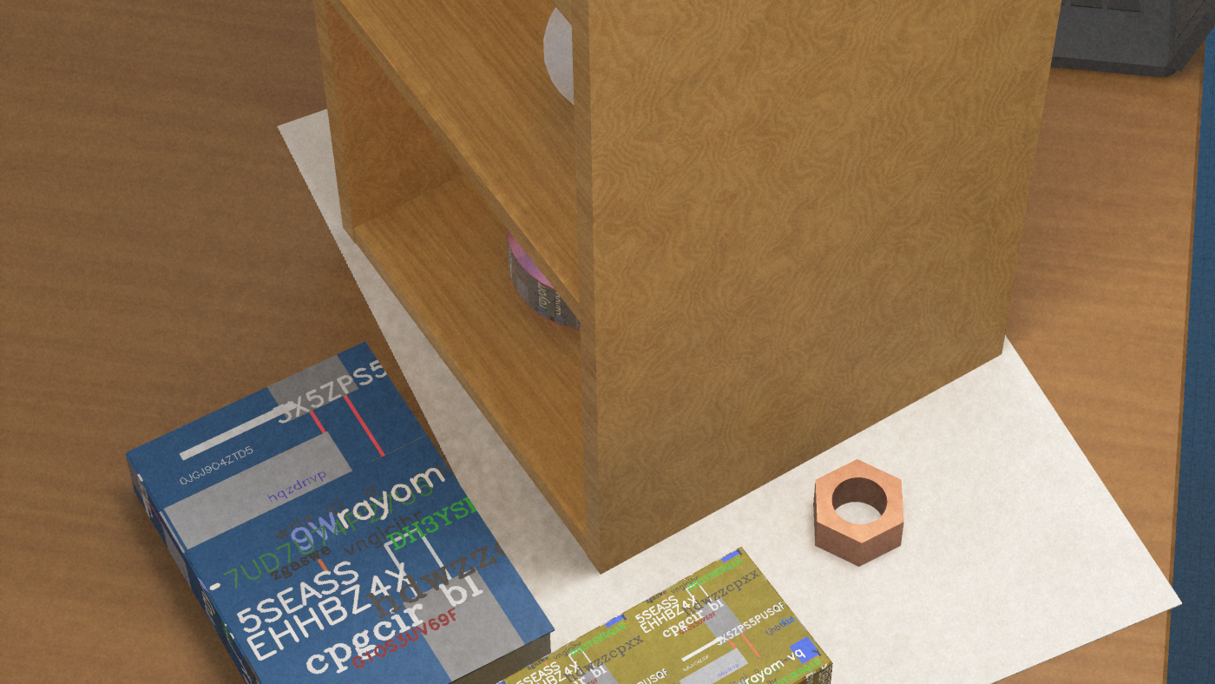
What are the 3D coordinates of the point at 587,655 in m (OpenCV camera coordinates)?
(-0.008, 0.125, 1.192)

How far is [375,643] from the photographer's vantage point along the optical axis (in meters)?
1.278

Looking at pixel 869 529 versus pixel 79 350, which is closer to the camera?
pixel 869 529

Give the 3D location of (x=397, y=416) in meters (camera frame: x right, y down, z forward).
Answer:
(-0.095, 0.033, 1.346)

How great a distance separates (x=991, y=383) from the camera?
4.570 ft

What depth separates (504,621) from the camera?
1.284 metres

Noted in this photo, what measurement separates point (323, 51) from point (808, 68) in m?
0.291

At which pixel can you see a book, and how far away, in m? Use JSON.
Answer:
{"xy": [336, 538], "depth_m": 1.309}

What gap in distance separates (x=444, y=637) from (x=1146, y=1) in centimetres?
51.2

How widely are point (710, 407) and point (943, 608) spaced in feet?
0.473

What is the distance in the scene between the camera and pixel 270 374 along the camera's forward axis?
55.14 inches

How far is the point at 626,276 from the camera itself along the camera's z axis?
1.167 metres

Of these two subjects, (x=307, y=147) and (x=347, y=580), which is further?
(x=307, y=147)

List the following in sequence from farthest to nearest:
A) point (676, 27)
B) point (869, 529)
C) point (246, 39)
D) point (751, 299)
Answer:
point (246, 39), point (869, 529), point (751, 299), point (676, 27)

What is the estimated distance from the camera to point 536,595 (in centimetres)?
132.8

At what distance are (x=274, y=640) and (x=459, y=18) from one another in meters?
0.277

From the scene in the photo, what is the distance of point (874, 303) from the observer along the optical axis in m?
1.297

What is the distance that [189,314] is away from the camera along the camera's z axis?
1421 millimetres
